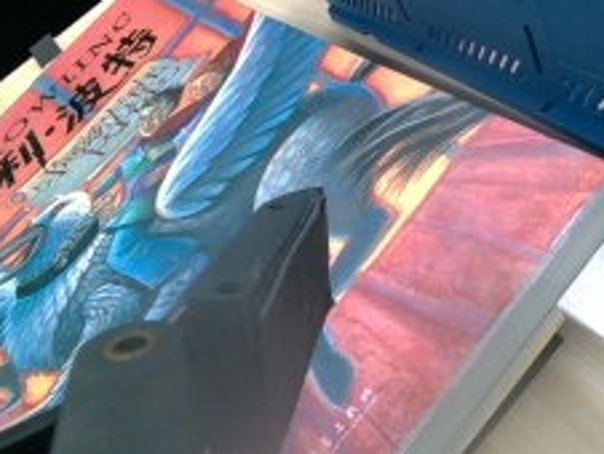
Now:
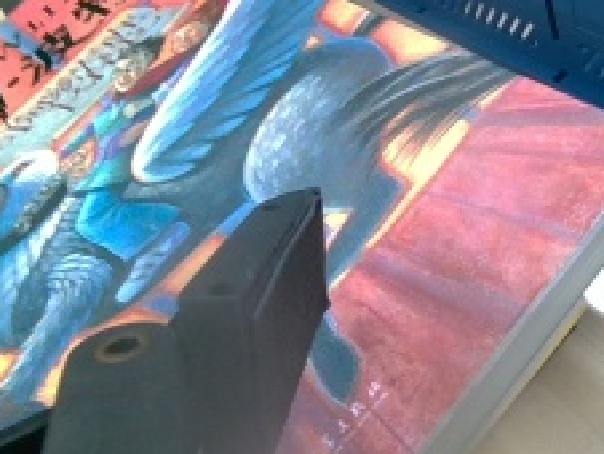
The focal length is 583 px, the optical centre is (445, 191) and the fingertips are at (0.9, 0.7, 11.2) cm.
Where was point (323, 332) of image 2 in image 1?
[322, 345]
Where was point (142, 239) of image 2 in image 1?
[166, 269]
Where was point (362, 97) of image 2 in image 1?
[356, 137]
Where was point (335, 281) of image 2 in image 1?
[333, 302]
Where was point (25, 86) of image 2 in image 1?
[60, 134]
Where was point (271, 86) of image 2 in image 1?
[277, 129]
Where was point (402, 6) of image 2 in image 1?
[401, 45]
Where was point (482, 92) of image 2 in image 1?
[461, 129]
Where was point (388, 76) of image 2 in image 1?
[380, 117]
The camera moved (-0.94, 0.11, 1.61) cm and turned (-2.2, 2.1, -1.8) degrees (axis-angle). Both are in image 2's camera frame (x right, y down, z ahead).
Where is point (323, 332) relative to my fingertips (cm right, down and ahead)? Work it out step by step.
Same point in image 1: (322, 345)
Lens distortion: small
With the camera's turn undone = (322, 345) rotated by (2.2, -2.1, 1.8) degrees = (296, 318)
Parallax in x = 296 - 323 = -27 px
Pixels from centre = 296 - 445 = -149 px
Depth = (focal length × move right - pixels from centre × move ahead) / parallax = (583 × (-0.94) - (-149) × 1.61) / (-27) = (-548.02 - (-239.89)) / (-27) = -308.13 / (-27) = 11.4 cm
Right of the camera = (x - centre x) × depth / focal length = (323 - 445) × 11.4 / 583 = -2.4 cm
Down from the camera = (y - centre y) × depth / focal length = (332 - 191) × 11.4 / 583 = 2.8 cm
From the fingertips = (right, down, depth) - fingertips = (-2.4, 2.8, 11.4) - (0.9, 0.7, 11.2) = (-3.3, 2.1, 0.2) cm
If I closed now, would that point be between the fingertips? no
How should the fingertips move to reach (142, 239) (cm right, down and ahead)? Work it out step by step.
Same point in image 1: (166, 269)
Lens distortion: small
With the camera's turn undone = (166, 269) rotated by (2.2, -2.1, 1.8) degrees = (138, 238)
Parallax in x = 138 - 142 = -4 px, too small to triangulate
Estimated depth ≈ 14.6 cm
Right of the camera = (x - centre x) × depth / focal length = (142 - 445) × 14.6 / 583 = -7.6 cm
Down from the camera = (y - centre y) × depth / focal length = (239 - 191) × 14.6 / 583 = 1.2 cm
From the fingertips = (right, down, depth) - fingertips = (-7.6, 1.2, 14.6) - (0.9, 0.7, 11.2) = (-8.5, 0.5, 3.4) cm
If I closed now, would that point be between the fingertips? no
